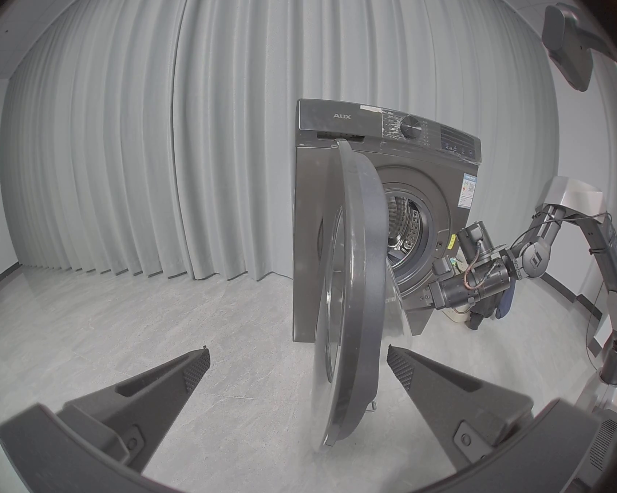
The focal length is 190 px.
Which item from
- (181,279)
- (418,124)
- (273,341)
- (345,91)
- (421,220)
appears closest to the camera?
(418,124)

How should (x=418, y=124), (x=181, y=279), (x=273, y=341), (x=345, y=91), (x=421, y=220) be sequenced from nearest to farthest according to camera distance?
(x=418, y=124), (x=421, y=220), (x=273, y=341), (x=345, y=91), (x=181, y=279)

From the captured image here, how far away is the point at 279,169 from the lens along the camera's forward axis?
36.31 inches

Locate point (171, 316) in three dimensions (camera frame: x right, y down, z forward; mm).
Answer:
(-690, 354, 779)

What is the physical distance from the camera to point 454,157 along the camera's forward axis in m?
0.46

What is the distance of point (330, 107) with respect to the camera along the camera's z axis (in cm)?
40.5

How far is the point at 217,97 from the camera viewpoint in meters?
0.74

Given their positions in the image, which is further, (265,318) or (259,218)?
(259,218)

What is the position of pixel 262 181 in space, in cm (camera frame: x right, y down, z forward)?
(-24.3, -34.9, 96.7)

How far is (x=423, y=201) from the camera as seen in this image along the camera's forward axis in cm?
51.8

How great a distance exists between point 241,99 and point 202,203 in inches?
23.31

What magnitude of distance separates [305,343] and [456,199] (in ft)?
2.52

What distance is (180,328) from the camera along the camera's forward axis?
28.50 inches

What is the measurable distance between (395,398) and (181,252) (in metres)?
1.29

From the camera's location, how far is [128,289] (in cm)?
91.3

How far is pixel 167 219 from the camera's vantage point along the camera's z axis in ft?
3.13

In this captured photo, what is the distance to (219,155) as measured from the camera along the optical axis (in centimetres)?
86.6

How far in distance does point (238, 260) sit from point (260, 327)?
48.8cm

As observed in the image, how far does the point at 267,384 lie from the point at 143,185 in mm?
1218

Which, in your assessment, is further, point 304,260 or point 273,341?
point 273,341

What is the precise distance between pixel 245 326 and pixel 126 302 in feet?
2.58

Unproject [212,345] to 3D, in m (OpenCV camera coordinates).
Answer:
(-0.396, 0.414, 0.671)

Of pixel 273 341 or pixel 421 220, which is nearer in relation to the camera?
pixel 421 220
